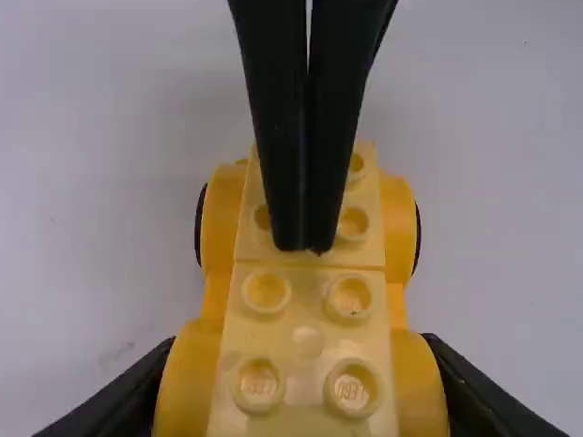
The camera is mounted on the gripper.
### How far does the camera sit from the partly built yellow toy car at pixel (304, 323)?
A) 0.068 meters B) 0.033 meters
A) 0.068 meters

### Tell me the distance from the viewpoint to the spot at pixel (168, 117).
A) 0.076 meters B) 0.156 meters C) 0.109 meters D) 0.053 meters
B) 0.156 meters

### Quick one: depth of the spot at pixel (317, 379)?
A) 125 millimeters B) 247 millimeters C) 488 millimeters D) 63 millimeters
D) 63 millimeters

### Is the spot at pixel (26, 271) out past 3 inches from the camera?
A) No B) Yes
B) Yes

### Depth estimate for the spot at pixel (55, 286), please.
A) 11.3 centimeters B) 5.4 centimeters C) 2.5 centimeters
A) 11.3 centimeters

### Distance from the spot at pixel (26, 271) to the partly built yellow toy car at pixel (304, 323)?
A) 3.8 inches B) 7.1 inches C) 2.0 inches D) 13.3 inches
A) 3.8 inches

